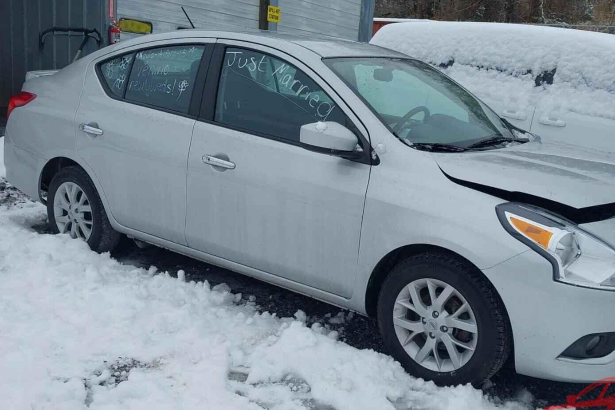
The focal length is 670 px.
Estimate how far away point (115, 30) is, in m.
8.88
